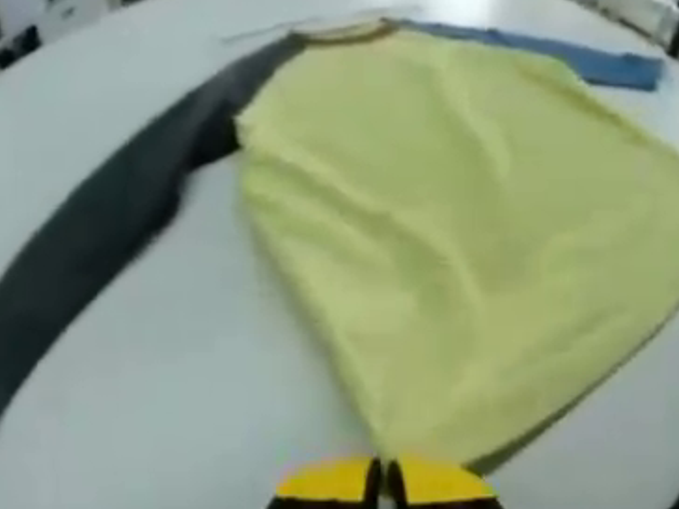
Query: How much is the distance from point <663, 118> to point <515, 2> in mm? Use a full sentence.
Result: A straight line from point <663, 118> to point <515, 2> would be 395 mm long.
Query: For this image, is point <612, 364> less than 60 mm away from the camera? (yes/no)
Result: No.
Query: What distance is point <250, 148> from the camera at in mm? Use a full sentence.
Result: Along the camera's viewing axis, point <250, 148> is 254 mm out.
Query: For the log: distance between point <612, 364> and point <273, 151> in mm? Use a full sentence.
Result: Between point <612, 364> and point <273, 151>, the distance is 230 mm.
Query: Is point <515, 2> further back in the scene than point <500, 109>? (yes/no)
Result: Yes.
